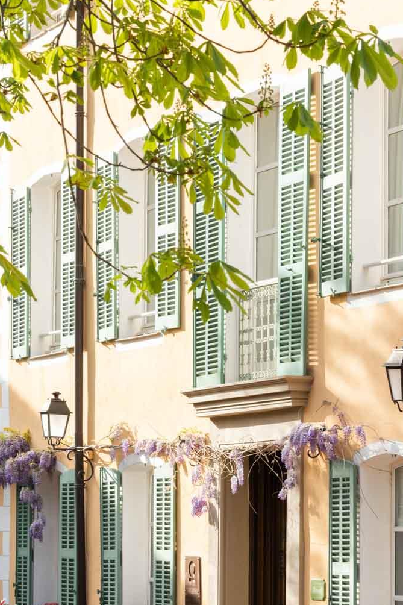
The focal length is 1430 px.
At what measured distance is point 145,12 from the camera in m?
7.87

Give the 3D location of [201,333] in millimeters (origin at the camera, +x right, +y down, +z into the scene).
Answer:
(0, 305, 14040)

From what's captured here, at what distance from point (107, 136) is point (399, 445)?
6136mm

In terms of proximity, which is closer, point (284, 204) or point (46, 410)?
point (284, 204)

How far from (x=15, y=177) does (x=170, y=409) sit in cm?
485

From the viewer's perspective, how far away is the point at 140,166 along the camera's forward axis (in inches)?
633

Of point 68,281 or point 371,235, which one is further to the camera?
point 68,281

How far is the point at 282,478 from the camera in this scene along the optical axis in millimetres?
14005

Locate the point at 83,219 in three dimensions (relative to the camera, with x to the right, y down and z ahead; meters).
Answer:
(-1.35, -0.95, 16.38)

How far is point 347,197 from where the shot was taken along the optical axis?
12315 mm

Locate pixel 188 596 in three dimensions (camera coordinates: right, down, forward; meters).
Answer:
(-0.13, 2.93, 14.14)

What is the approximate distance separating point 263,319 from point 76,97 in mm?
5357

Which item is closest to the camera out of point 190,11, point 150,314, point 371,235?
point 190,11

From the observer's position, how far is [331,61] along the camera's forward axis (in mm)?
6361

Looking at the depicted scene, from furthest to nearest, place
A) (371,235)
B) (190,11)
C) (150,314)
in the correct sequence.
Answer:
(150,314), (371,235), (190,11)

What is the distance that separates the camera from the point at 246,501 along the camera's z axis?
14232 millimetres

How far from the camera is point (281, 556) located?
14241 mm

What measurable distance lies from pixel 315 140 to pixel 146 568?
957 centimetres

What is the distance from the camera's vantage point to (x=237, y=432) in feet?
44.3

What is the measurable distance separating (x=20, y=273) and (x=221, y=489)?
25.4 feet

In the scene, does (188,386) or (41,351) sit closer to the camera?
(188,386)

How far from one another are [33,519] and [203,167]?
34.1 feet

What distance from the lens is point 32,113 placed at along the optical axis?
17.9 metres
